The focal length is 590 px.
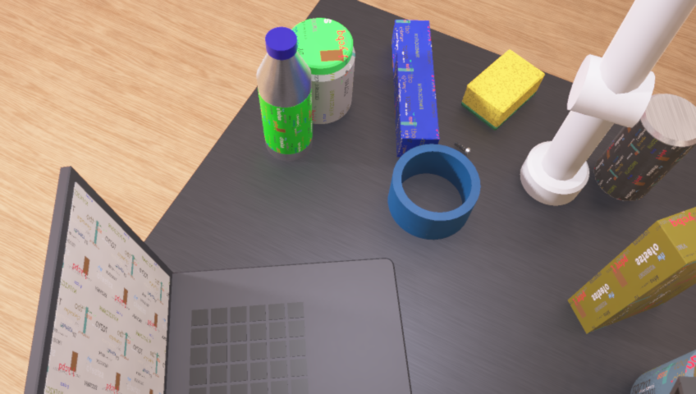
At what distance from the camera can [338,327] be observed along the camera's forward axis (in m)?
0.590

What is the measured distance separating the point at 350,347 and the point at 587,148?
0.311 m

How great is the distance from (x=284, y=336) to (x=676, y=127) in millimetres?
441

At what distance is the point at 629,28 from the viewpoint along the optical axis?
0.483 metres

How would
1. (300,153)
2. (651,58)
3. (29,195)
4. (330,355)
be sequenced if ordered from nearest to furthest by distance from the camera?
(651,58) → (330,355) → (300,153) → (29,195)

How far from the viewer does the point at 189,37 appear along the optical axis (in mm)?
1858

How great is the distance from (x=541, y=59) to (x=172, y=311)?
5.272ft

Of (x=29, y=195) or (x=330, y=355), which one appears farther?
(x=29, y=195)

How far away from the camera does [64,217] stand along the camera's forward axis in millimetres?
405

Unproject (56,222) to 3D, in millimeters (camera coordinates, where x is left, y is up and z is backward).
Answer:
(198, -18, -401)

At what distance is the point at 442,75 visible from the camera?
2.516ft

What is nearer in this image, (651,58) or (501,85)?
(651,58)

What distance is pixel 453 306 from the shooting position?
0.618m

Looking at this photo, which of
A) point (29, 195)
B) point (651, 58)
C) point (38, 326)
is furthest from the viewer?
point (29, 195)

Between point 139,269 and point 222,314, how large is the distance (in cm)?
10.3

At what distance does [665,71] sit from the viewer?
187.8 centimetres

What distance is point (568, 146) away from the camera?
60.7 centimetres

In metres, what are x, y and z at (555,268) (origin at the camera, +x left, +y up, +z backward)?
(-0.225, -0.077, -0.644)

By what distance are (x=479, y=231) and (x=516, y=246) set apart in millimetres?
43

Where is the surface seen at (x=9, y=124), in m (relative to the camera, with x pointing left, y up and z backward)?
(0.957, 0.205, -1.674)

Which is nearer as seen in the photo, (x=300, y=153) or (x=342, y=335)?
(x=342, y=335)

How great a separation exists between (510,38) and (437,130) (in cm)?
138.2

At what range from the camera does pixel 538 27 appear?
1.945 m
